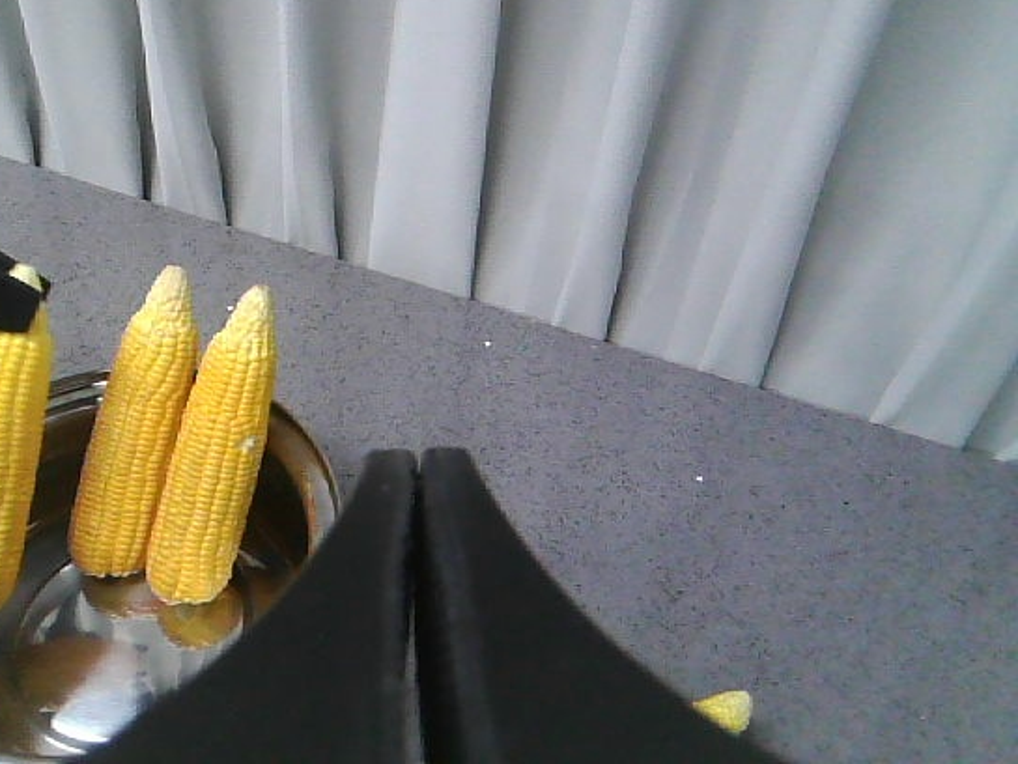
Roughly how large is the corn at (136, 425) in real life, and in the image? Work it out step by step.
Real size ~ 17.6 cm
Edge pixels: (98, 574), (178, 267)
Apparent size = sqrt((178 - 98)**2 + (574 - 267)**2) = 317 px
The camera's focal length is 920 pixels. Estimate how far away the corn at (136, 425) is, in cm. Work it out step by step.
Distance from the camera = focal length * real size / apparent size = 920 * 17.6 / 317 = 51.1 cm
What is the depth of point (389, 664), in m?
0.070
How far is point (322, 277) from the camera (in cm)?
84.0
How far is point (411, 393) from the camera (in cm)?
73.6
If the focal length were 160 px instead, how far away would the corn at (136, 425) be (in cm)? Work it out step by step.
Distance from the camera = focal length * real size / apparent size = 160 * 17.6 / 317 = 8.9 cm
